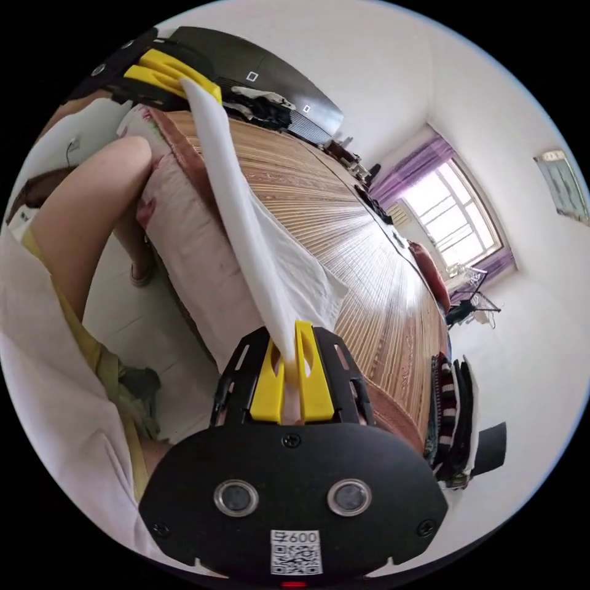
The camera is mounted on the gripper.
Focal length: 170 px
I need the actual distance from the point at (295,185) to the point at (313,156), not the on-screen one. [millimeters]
892
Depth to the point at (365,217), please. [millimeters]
1020
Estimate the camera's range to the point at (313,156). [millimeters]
1088
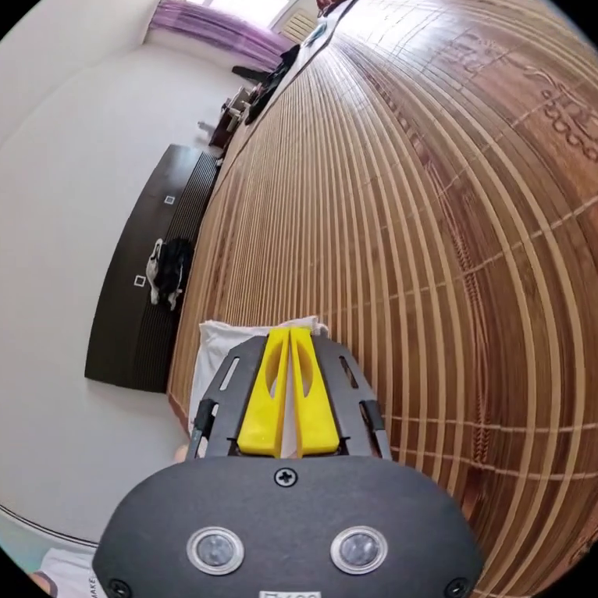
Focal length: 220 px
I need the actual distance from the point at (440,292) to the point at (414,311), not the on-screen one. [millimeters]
23
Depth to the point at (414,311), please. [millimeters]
142
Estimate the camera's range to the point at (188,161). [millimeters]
2002
